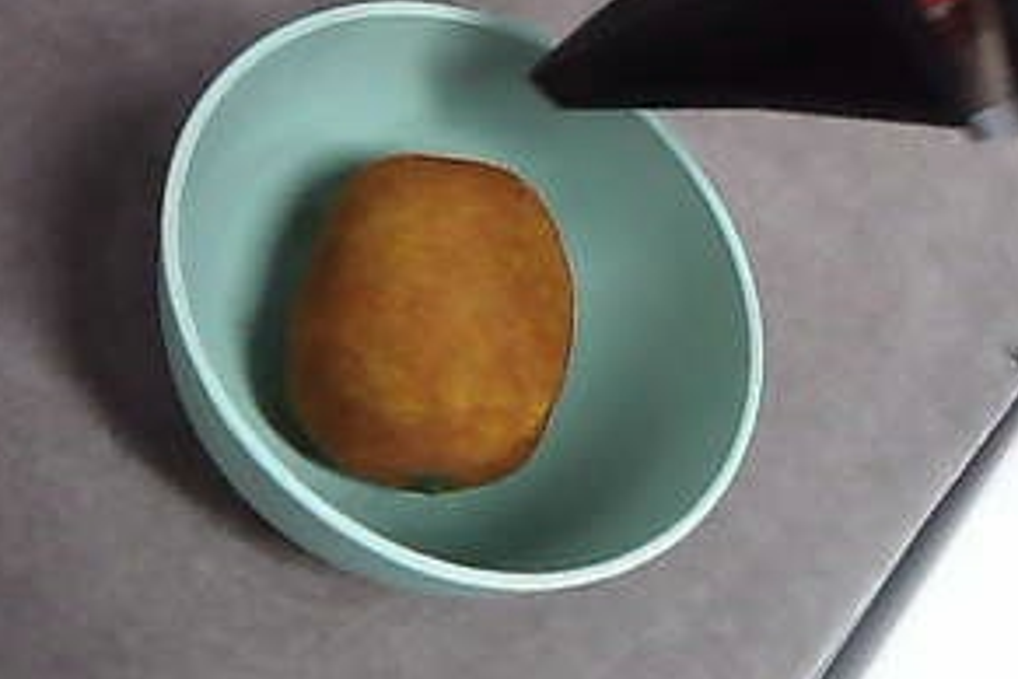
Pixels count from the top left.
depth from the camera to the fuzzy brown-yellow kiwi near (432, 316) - 305 mm
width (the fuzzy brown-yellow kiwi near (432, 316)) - 56 mm
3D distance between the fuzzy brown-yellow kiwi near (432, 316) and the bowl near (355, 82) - 56 mm
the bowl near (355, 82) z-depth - 323 mm
